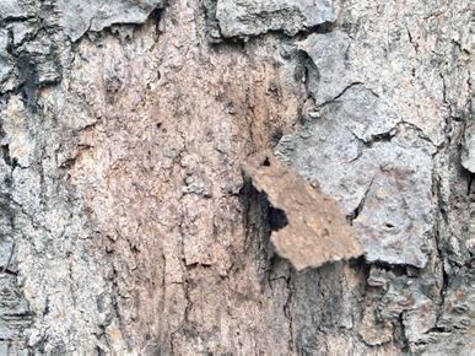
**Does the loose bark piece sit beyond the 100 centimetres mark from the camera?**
No

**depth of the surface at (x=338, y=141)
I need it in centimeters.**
43.4

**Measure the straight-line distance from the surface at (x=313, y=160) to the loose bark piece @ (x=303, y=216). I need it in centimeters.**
2.4

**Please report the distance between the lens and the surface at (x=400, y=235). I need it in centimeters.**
43.1

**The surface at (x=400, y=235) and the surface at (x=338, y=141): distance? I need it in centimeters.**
4.3

